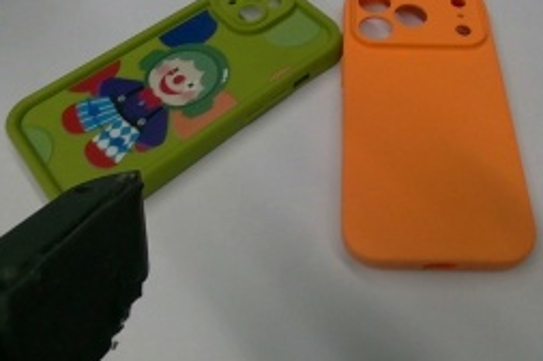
> If this photo were flipped top to bottom, which half would the orange phone case at (434, 192) appear in, left or right? Format: JSON
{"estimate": "right"}
> If the image were rotated by two quarter turns, would the green case at (157, 102) sit on the left or right? Format: JSON
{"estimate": "right"}
> A hand reaching in from which edge of the photo is more likely to knock the orange phone case at (434, 192), right or left? Format: JSON
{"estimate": "right"}
